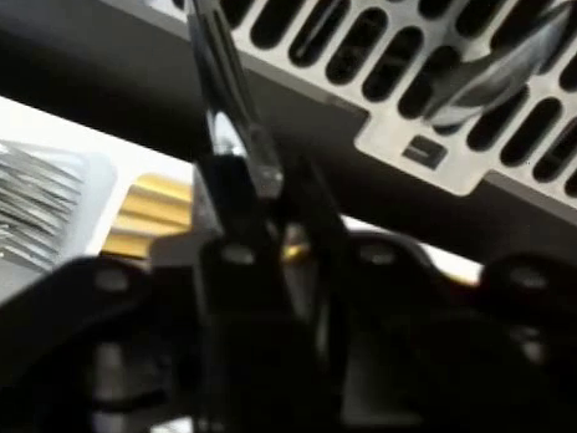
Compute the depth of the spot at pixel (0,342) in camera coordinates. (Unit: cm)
10.4 cm
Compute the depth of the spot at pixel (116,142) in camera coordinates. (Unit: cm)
35.7 cm
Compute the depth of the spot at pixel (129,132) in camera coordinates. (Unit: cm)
40.0 cm
